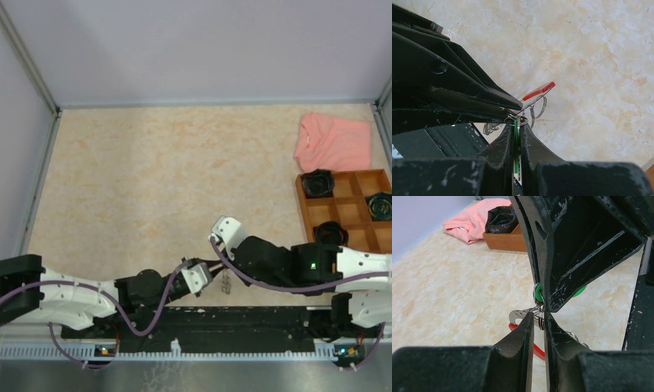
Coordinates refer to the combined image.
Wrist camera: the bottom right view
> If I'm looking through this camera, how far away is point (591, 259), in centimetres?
Around 11.1 centimetres
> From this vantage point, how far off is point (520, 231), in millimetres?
Around 458 millimetres
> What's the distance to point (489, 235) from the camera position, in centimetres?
Around 46.5 centimetres
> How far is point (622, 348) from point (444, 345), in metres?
Around 0.301 metres
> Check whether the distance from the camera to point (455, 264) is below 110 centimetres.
Yes
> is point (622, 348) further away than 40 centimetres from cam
No
